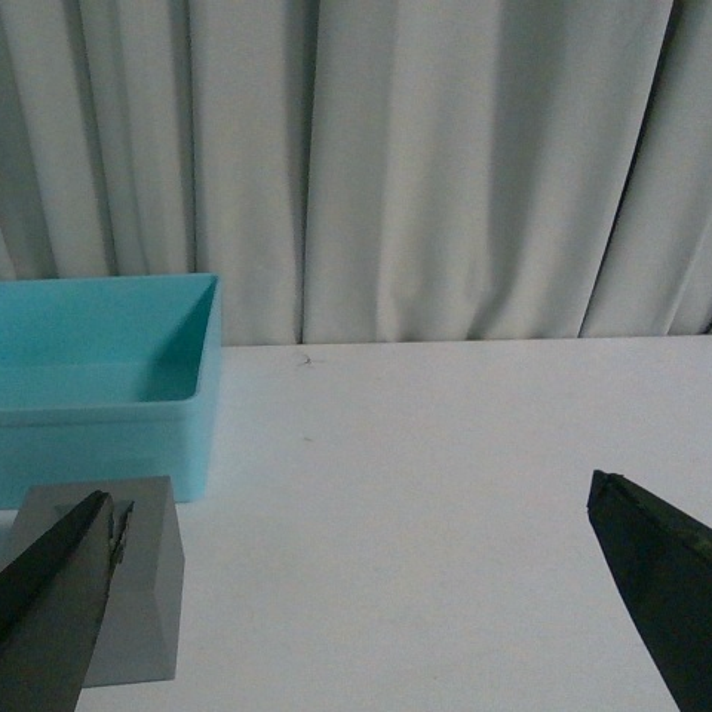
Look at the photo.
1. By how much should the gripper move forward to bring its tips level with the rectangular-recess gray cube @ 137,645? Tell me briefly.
About 13 centimeters along the axis.
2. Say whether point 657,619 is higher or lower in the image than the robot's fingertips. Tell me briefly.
Point 657,619 is lower in the image.
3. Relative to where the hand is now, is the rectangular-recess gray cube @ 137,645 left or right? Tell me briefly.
Going by the photo, left.
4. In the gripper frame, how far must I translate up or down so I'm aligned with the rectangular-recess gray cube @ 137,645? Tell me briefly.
Looks like 23 centimeters down.
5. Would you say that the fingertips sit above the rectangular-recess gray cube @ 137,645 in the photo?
Yes.
